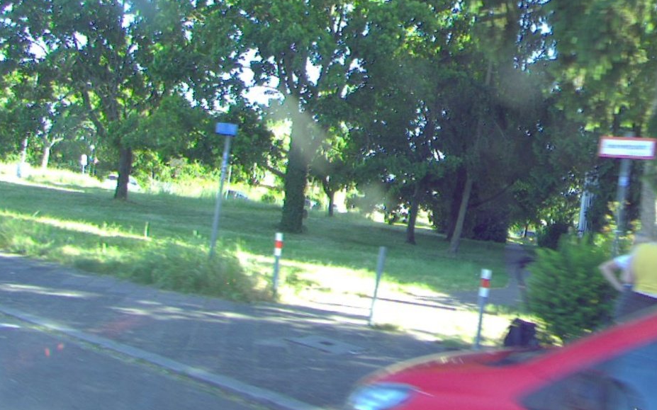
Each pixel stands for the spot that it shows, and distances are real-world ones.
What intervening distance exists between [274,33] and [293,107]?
3155 mm

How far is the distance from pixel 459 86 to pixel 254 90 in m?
8.86

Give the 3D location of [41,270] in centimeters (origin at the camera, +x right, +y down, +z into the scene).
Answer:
(-394, 90, 1067)

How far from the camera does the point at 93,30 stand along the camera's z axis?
36644mm

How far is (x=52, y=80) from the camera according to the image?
1542 inches

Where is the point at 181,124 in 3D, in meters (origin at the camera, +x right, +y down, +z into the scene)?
(-4.78, -2.60, 24.71)

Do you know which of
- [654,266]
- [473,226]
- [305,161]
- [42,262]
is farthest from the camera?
[473,226]

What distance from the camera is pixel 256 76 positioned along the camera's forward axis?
2930cm

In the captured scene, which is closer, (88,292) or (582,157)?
(88,292)

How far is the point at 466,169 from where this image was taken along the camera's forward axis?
27.7 meters

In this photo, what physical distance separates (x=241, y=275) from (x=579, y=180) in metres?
22.6

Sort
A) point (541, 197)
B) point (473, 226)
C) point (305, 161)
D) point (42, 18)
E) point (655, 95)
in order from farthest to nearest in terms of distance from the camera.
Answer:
point (473, 226) → point (42, 18) → point (305, 161) → point (541, 197) → point (655, 95)

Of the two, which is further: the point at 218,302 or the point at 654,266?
the point at 218,302

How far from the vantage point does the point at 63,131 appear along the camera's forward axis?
115 feet

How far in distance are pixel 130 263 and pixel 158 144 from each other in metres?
12.5

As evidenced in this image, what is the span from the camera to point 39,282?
31.9 ft

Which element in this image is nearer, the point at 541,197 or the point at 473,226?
the point at 541,197

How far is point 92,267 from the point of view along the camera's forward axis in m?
11.0

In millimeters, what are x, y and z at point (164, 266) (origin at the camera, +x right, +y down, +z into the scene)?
(-2221, 835, 10342)

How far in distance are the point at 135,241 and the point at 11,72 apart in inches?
909

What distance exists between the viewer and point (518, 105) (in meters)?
28.3

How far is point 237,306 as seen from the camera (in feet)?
30.7

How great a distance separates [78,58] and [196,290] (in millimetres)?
28434
